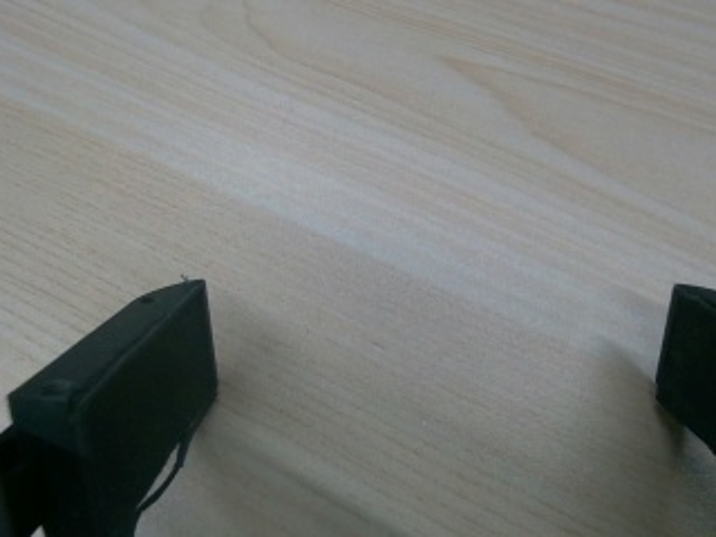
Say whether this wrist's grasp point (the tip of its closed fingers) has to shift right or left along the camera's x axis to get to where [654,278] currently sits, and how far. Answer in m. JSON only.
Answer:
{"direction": "right", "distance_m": 0.051}

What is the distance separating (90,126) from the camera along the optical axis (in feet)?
0.45

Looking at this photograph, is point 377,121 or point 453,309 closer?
point 453,309

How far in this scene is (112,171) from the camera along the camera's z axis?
12.9cm

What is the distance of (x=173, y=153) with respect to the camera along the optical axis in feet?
0.43

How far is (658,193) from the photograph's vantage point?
0.384ft

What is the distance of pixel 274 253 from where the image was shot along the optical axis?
0.12 m

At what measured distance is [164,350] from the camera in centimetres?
7.1

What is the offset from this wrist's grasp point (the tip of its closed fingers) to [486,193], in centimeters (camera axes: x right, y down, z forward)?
(1.5, -2.5, 0.8)

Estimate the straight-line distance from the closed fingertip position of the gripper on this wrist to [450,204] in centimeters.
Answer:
2.4

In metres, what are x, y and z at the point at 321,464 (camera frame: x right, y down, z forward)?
(-0.007, 0.037, 0.092)

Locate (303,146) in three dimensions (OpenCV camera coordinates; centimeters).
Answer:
(-1.4, -3.2, 13.0)

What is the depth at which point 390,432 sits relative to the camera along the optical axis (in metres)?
0.09

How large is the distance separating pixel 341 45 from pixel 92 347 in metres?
0.12

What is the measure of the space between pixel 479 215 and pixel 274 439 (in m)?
0.07

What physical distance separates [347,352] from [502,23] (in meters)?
0.12

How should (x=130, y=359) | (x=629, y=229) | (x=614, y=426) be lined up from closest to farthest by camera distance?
(x=130, y=359), (x=614, y=426), (x=629, y=229)

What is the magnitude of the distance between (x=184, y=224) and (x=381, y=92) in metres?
0.07

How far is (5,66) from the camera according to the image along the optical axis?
15.0 centimetres

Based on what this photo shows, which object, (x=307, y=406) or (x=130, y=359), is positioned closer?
(x=130, y=359)

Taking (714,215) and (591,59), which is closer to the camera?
(714,215)

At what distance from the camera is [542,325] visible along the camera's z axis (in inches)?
4.04

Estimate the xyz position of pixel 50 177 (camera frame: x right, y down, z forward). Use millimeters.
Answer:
(-78, -23, 129)

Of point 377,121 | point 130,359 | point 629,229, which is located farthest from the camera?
point 377,121

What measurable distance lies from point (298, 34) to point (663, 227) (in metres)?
0.12

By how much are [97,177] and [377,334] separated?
0.08 metres

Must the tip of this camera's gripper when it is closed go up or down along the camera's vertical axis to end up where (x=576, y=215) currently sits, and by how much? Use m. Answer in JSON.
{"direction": "up", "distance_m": 0.019}
